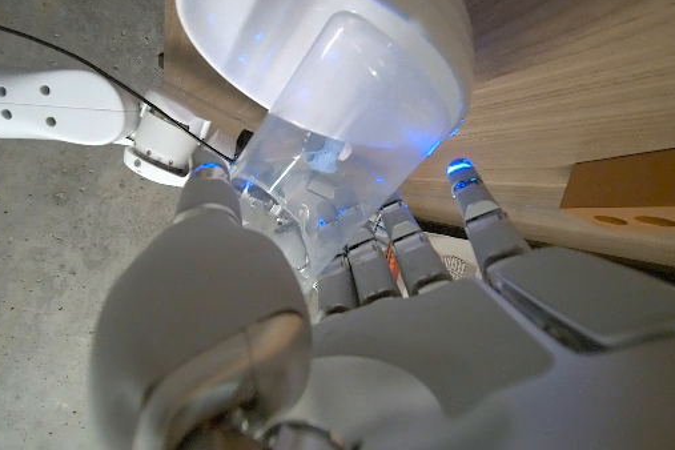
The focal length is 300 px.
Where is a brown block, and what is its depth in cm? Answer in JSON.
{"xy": [655, 191], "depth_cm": 19.4}
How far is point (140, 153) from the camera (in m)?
0.38
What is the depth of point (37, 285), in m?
0.65
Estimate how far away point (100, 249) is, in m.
0.69
